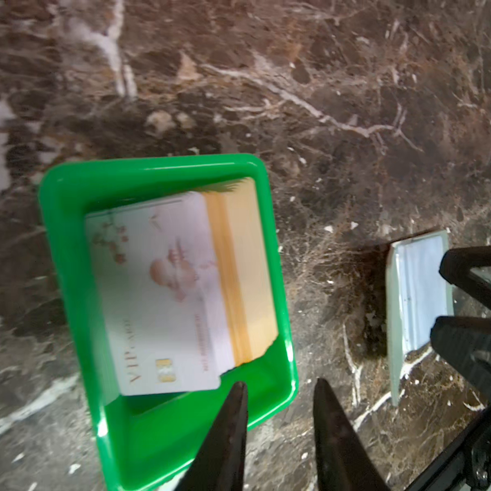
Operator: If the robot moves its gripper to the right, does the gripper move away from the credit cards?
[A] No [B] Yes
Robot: B
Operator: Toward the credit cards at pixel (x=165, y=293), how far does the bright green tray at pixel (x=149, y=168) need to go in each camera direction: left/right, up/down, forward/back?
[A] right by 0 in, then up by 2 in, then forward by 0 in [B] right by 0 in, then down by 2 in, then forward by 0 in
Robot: B
